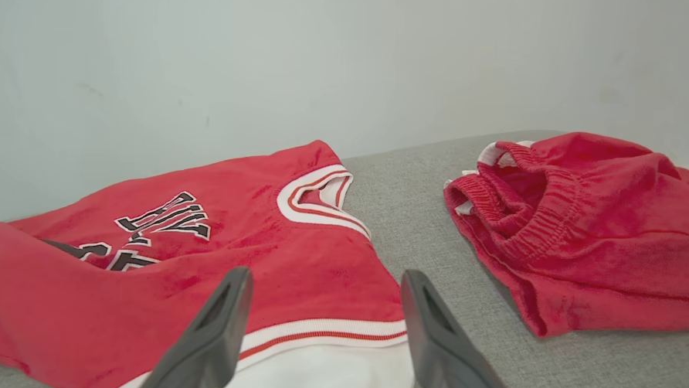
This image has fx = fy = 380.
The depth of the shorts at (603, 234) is 0.197 metres.
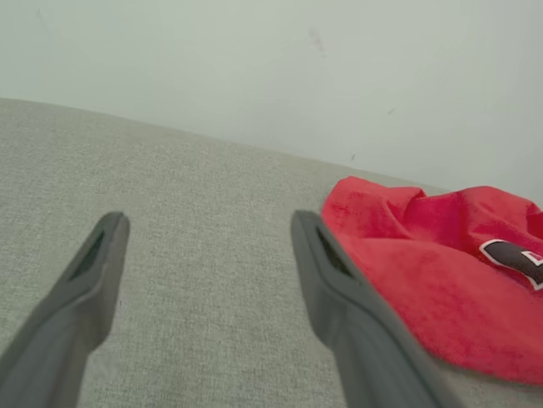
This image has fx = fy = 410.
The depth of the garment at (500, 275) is 0.273 metres.
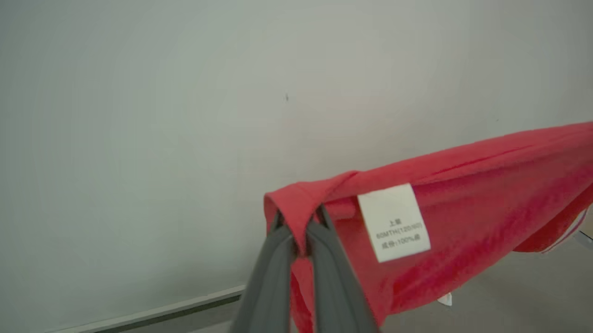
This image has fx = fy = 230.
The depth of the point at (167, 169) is 0.349 metres.
